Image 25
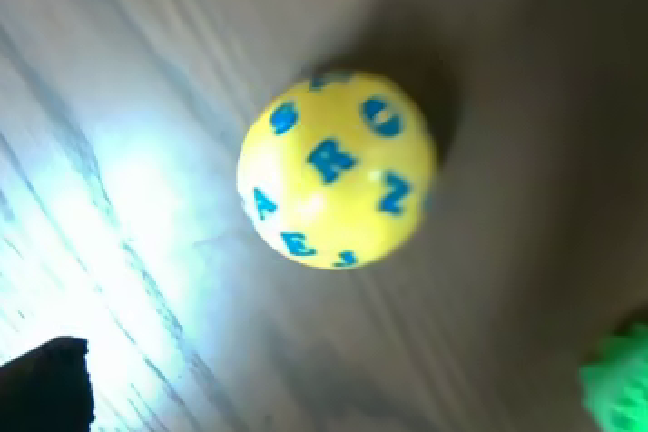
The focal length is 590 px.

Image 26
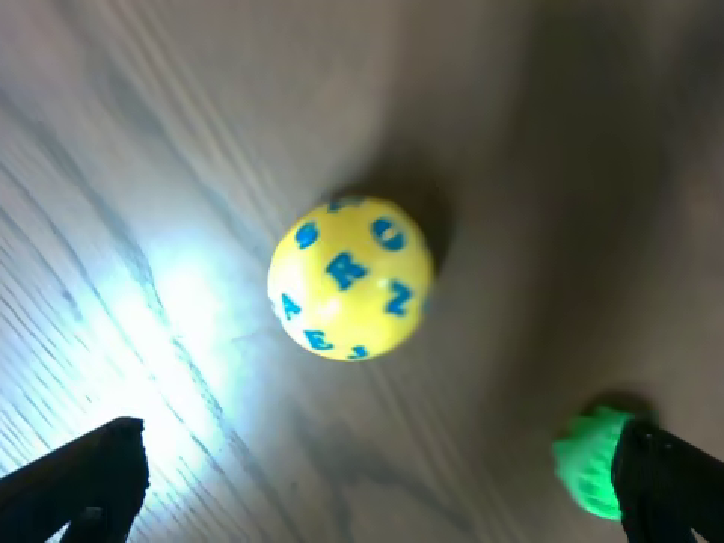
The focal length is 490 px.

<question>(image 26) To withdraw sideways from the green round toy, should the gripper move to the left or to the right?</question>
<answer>Left</answer>
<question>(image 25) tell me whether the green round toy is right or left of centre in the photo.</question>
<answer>Right</answer>
